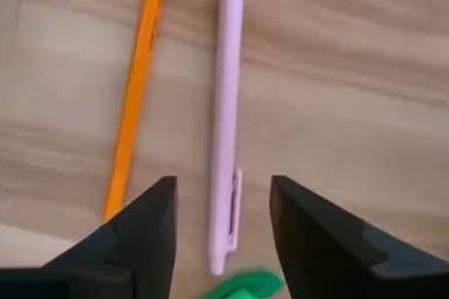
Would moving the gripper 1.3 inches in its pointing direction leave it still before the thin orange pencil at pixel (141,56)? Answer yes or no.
Yes.
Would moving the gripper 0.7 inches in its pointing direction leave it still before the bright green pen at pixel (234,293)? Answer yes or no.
Yes.
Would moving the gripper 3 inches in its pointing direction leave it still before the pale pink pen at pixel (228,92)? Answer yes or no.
No.
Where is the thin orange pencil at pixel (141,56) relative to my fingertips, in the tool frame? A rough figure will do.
Left by 3 centimetres, up by 3 centimetres and forward by 6 centimetres.
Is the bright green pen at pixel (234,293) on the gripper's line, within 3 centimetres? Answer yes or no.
No.
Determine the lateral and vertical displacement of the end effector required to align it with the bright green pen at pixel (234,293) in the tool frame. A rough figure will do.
Right by 1 centimetre and down by 8 centimetres.
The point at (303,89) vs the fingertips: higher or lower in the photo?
The point at (303,89) is higher in the photo.
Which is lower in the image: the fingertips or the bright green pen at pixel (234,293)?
In the image, the bright green pen at pixel (234,293) appears lower than the fingertips.
